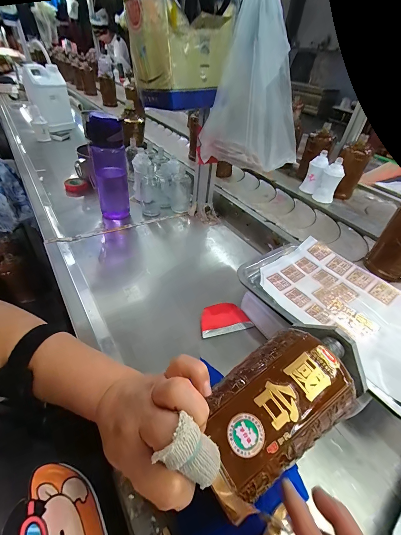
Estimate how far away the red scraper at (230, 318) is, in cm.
41.6
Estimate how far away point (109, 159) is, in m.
0.543
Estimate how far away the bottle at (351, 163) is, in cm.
75.1
